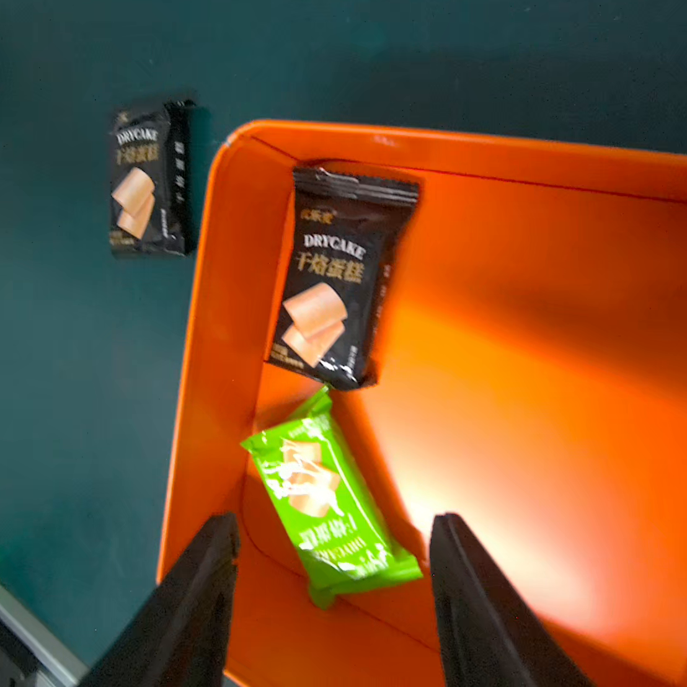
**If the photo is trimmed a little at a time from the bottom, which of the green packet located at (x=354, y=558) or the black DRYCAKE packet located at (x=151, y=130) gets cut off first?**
The green packet.

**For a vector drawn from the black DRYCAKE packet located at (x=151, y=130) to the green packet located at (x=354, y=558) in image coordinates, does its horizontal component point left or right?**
Right.

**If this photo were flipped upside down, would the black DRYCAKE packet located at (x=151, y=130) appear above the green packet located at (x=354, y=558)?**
No.

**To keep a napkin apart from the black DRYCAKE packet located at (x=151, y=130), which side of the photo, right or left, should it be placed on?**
Right.

